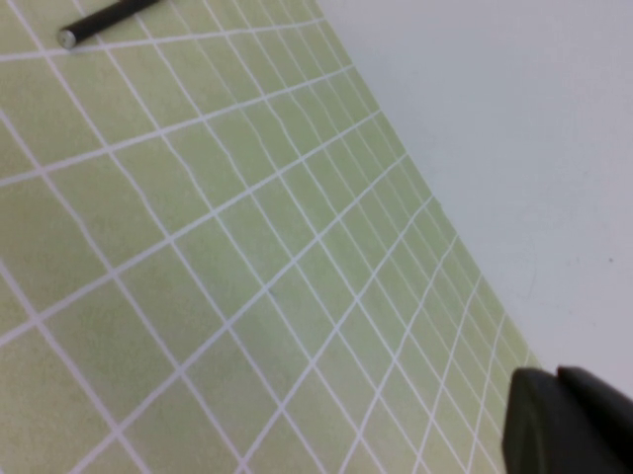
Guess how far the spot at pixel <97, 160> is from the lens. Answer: ~24.6cm
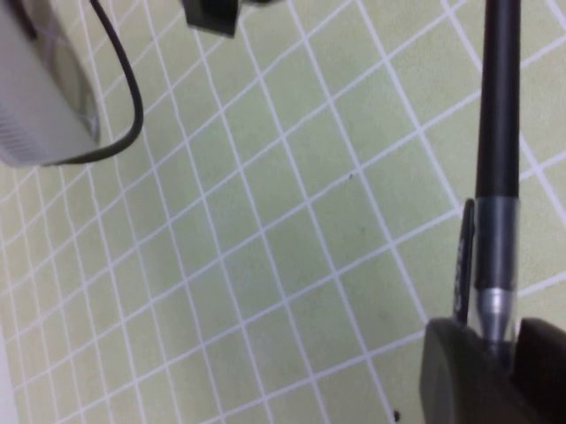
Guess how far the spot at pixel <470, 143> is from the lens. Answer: ~27.2cm
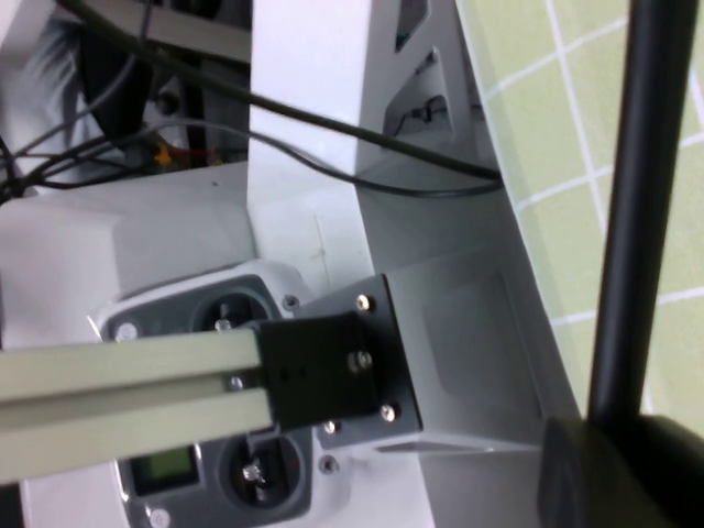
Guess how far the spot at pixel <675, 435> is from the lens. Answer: ~10.2cm
